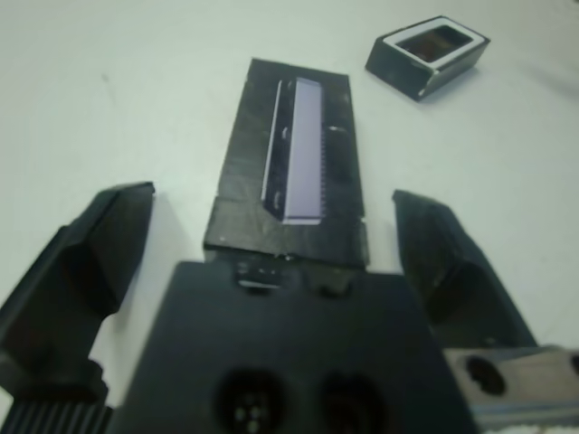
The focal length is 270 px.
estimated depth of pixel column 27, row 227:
10.3 cm
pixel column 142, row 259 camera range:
10.1 cm
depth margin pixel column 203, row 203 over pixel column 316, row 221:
2.8 cm
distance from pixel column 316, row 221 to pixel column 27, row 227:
11.1 cm
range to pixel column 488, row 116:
18.9 cm
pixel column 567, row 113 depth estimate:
21.2 cm
